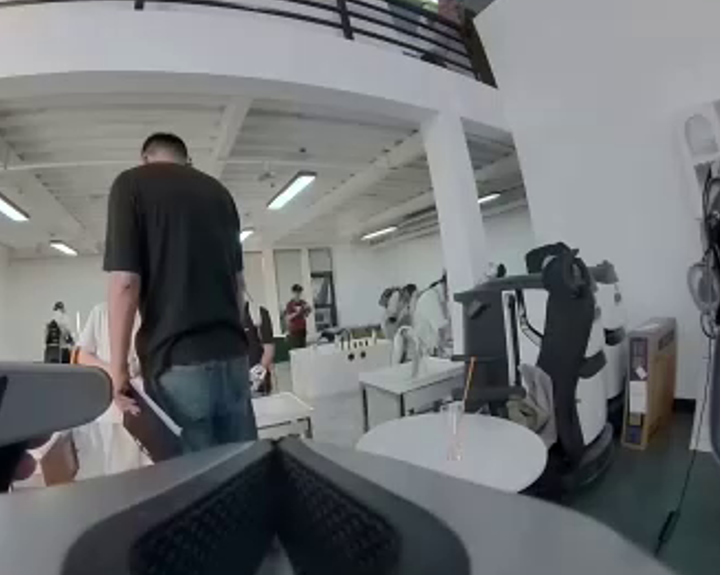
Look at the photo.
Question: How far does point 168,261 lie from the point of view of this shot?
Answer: 89 centimeters

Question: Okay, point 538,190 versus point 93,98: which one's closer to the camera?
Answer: point 93,98

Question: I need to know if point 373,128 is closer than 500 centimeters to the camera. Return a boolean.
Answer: true

